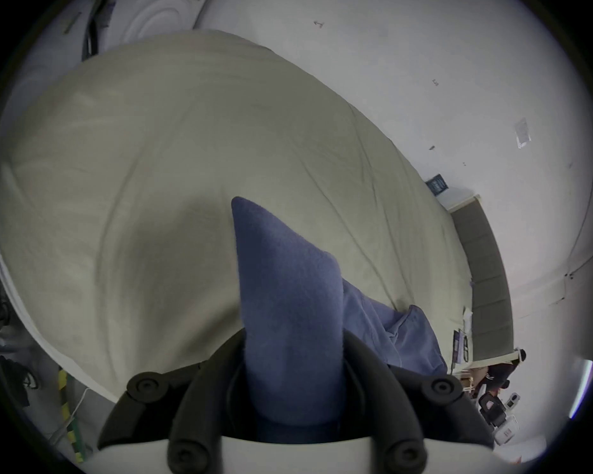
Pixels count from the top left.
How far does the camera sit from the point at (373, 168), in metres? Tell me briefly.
The range from the camera to the point at (373, 168) is 0.46 metres.
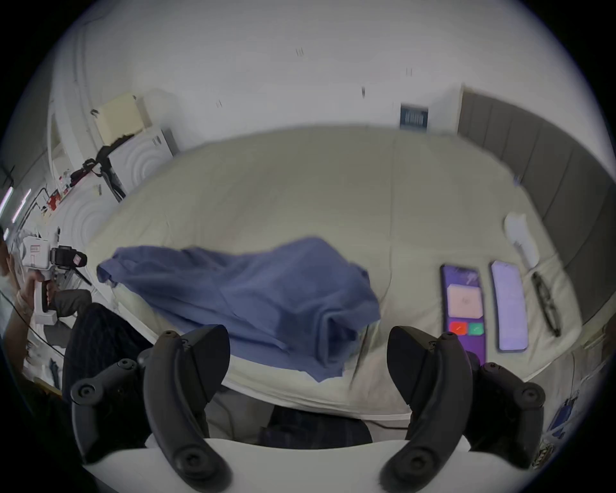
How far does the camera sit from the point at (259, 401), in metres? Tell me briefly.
The range from the camera to the point at (259, 401) is 0.16 metres.
